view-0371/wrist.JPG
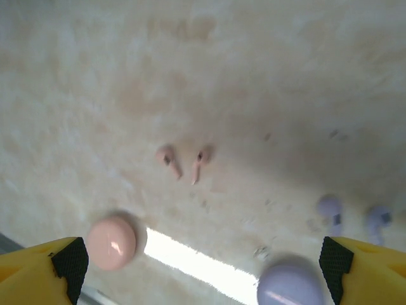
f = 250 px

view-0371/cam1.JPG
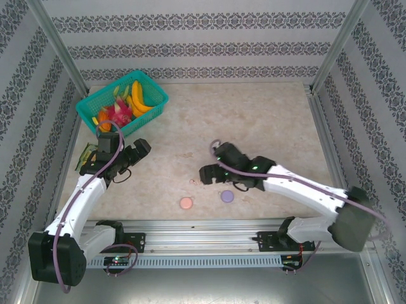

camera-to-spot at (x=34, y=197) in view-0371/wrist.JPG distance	27.8 cm.
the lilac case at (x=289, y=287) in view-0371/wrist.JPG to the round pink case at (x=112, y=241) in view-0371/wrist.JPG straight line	15.5 cm.
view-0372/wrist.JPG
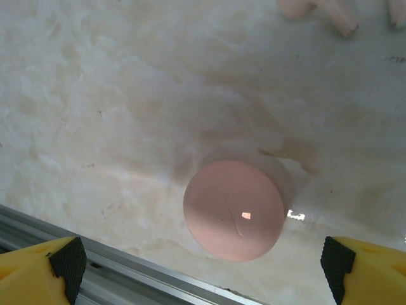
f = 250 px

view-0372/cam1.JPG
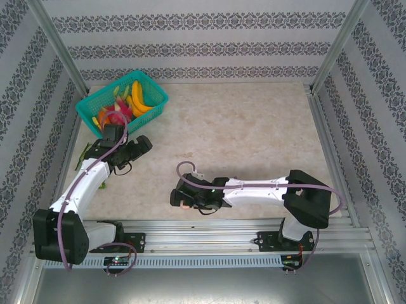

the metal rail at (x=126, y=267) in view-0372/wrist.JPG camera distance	18.0 cm.
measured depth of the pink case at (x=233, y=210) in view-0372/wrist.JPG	11.4 cm.
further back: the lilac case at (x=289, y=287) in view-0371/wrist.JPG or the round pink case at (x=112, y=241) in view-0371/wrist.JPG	The round pink case.
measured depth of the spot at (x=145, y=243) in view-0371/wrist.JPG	23.6 cm.
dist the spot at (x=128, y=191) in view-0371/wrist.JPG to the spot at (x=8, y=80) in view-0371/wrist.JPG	22.0 cm.
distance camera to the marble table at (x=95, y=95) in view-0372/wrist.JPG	16.1 cm.
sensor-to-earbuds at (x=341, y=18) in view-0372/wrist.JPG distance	9.4 cm.
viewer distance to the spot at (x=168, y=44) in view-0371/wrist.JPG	24.9 cm.
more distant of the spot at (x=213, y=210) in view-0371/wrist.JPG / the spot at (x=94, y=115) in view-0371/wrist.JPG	The spot at (x=94, y=115) in view-0371/wrist.JPG.
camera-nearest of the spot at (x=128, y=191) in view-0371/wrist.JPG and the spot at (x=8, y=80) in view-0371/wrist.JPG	The spot at (x=128, y=191) in view-0371/wrist.JPG.
